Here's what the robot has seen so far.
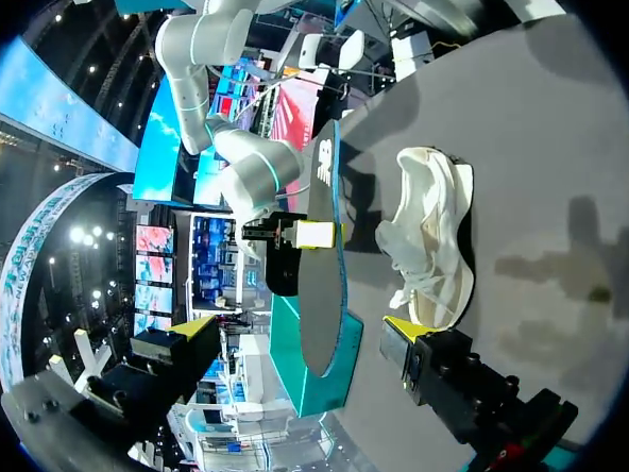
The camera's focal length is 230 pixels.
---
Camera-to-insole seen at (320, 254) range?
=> Roughly 21.4 centimeters
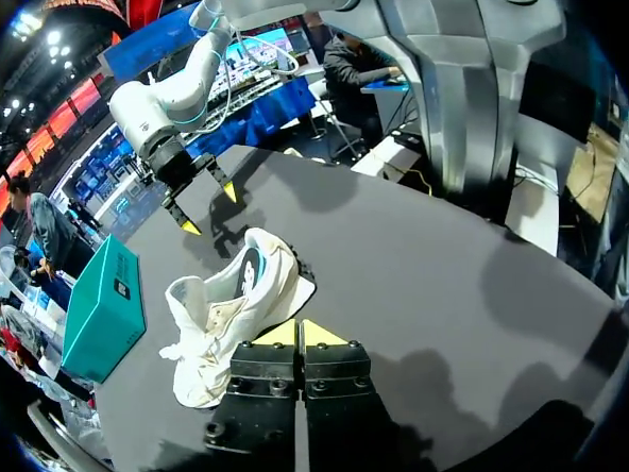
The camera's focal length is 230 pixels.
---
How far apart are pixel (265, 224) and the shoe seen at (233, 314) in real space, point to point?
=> Roughly 26.5 centimeters
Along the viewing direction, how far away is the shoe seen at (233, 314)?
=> Roughly 23.4 centimeters
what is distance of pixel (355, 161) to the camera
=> Roughly 181.8 centimeters
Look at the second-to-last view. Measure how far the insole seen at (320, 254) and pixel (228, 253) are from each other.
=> Roughly 632.7 centimeters
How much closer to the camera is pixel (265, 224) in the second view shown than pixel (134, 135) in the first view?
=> 374.1 centimeters
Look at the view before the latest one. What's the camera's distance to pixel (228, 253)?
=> Roughly 604.0 centimeters
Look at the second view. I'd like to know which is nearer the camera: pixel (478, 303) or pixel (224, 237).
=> Pixel (478, 303)
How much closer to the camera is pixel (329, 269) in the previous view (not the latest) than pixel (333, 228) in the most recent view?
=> 20.8 centimeters
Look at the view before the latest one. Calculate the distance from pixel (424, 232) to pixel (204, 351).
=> Roughly 25.2 centimeters
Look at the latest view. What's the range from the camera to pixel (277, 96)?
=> Roughly 228.2 centimeters
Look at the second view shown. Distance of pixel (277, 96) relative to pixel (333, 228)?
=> Roughly 254.2 centimeters
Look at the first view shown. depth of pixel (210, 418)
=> Roughly 351.0 centimeters
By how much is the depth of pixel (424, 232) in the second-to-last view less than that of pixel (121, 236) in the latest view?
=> 294.5 centimeters
